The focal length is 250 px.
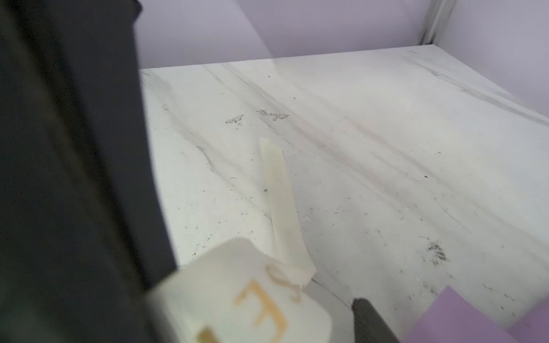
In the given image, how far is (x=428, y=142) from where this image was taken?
0.33 m

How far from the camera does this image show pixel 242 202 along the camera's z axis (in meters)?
0.26

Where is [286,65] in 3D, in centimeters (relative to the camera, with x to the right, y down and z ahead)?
(2.4, -18.8, 47.3)

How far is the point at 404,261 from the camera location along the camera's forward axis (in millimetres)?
219

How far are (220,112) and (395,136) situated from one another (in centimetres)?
24.6

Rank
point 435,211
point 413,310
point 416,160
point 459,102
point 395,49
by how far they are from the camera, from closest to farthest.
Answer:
point 413,310 < point 435,211 < point 416,160 < point 459,102 < point 395,49

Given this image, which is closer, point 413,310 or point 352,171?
point 413,310

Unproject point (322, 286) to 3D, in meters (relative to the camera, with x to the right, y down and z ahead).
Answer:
(0.040, 0.088, 0.206)

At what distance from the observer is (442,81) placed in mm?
436

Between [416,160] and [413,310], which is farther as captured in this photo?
[416,160]

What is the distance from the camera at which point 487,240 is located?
0.759 ft

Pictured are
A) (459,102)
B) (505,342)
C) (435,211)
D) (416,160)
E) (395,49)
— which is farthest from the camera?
(395,49)

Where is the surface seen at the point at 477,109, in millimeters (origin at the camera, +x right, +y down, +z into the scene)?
(319, -90, 377)

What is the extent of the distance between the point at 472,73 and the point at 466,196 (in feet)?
1.05

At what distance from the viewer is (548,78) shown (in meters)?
0.37

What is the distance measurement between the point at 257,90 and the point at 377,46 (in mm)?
334

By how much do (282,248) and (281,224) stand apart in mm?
24

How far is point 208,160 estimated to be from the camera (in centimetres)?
30.3

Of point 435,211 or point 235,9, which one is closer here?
point 435,211

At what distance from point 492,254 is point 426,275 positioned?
0.07 meters

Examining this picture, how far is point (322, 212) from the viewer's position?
25.4 centimetres

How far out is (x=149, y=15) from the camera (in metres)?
0.44

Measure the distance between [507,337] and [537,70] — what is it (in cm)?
44.3
